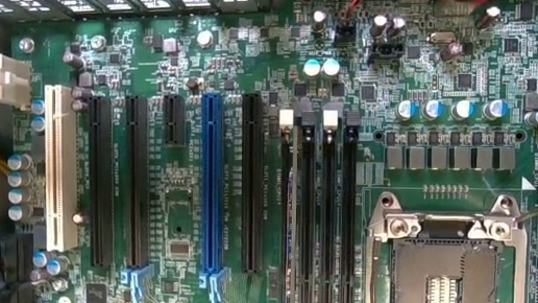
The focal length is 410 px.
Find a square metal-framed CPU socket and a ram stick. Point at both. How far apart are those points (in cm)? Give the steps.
Square metal-framed CPU socket: at (444, 295), depth ≈ 20.4 cm
Ram stick: at (287, 215), depth ≈ 21.1 cm
Gap across the image ≈ 8.8 cm
Depth gap = 21.1 - 20.4 = 0.7 cm
Total distance = √(gap across the image² + depth gap²) = √(8.8² + 0.7²) = 8.8 cm
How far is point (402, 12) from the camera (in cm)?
20.2
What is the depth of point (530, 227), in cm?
19.9
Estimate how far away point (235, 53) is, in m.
0.213
